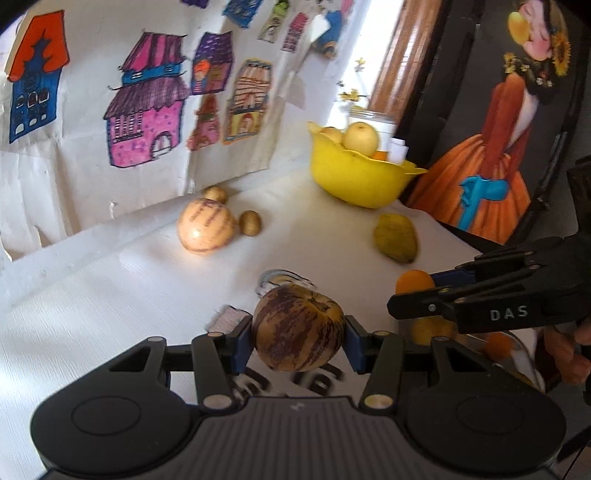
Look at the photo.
Measure how much further back point (339, 238) is relative to point (451, 305).
About 20.7 centimeters.
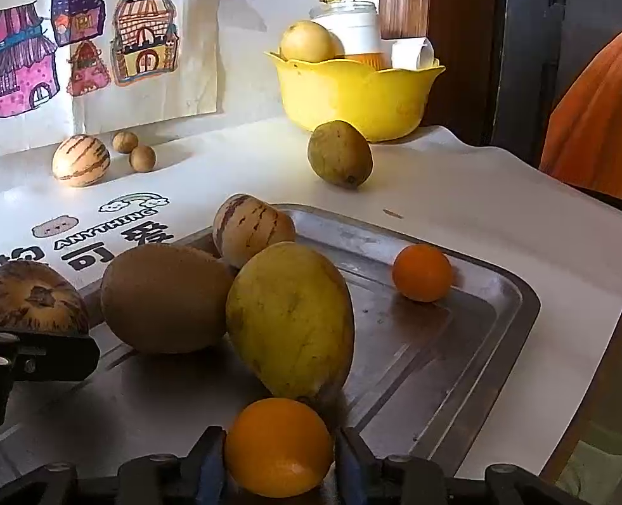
Measure how much further back point (331, 207) is relative to point (46, 294).
About 20.3 centimeters.
